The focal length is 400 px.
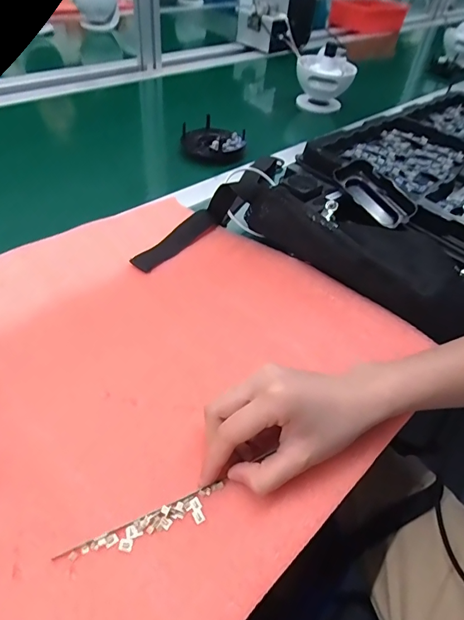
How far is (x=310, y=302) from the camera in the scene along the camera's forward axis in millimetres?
409

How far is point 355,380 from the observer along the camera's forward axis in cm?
29.4

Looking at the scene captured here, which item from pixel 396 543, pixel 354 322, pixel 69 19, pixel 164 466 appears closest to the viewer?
pixel 164 466

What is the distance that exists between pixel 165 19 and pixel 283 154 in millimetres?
1254

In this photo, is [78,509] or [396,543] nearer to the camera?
[78,509]

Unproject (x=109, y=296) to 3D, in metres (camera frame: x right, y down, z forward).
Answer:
(-0.121, -0.013, 0.393)

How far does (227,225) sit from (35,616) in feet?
1.314

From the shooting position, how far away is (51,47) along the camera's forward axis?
1085 mm

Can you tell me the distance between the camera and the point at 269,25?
1.037 m

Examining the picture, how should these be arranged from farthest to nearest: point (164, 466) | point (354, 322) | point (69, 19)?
point (69, 19) > point (354, 322) > point (164, 466)

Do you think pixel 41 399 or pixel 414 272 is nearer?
pixel 41 399

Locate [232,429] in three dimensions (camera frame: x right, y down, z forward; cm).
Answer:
(0.1, 7.8, 26.0)

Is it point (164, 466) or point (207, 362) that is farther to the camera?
point (207, 362)

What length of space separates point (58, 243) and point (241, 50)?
1120mm

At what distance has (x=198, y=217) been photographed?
1.608 feet

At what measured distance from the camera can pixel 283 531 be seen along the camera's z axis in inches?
10.33

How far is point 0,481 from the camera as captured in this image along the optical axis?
0.269 meters

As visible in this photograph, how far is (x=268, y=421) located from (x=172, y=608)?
0.118 metres

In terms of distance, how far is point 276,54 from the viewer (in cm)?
107.8

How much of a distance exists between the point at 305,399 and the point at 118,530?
145mm

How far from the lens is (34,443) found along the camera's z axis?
28.8 centimetres

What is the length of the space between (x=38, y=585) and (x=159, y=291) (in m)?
0.250

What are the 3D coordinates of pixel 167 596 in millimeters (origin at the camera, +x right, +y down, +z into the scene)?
(-38, 167, 233)
